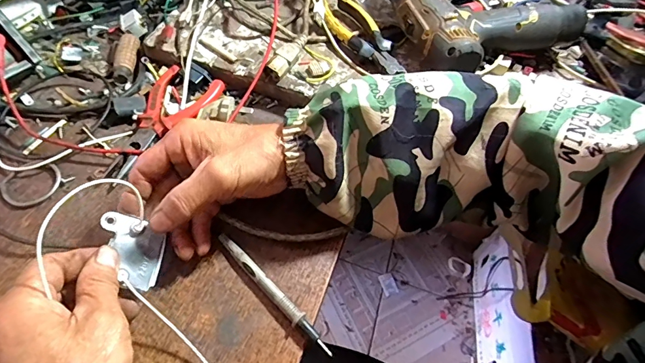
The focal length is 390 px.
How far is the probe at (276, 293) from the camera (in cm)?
30.1
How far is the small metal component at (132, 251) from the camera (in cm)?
27.9
